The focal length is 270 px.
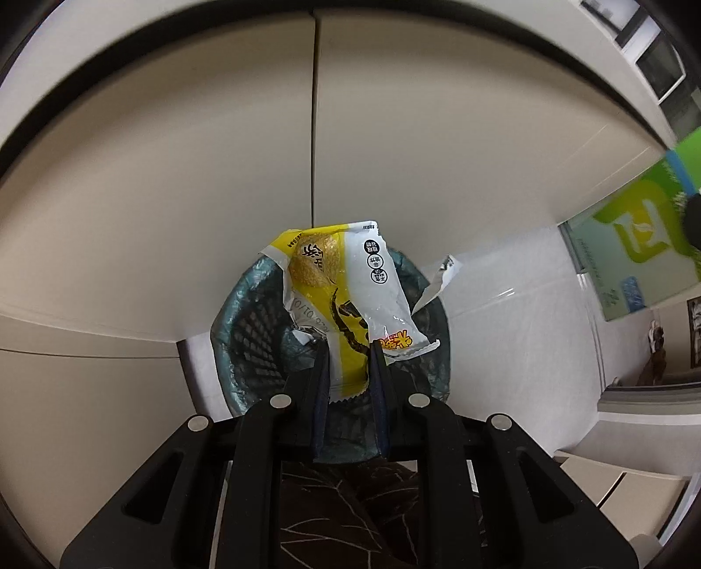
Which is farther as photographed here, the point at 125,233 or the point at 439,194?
the point at 439,194

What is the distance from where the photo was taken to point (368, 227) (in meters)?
0.162

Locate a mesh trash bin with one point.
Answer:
(246, 332)

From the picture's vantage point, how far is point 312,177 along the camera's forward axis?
20.2 cm

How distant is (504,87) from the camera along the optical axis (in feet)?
0.434

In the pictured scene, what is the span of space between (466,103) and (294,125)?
125 millimetres

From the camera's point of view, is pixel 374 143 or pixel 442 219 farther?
pixel 442 219

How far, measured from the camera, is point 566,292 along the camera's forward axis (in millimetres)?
968

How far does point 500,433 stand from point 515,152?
0.302m

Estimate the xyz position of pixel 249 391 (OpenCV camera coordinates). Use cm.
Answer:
(-11.4, 11.9, 28.0)

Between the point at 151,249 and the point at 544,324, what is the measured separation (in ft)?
4.119

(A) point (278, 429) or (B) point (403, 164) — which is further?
(B) point (403, 164)

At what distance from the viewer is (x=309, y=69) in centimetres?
10.2

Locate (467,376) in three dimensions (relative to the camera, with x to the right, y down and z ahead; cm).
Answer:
(41.2, 30.6, 83.0)

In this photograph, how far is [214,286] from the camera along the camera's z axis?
0.361 m

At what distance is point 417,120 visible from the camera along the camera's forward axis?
6.43 inches

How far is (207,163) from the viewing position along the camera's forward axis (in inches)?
5.58

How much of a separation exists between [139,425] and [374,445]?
47.3 cm
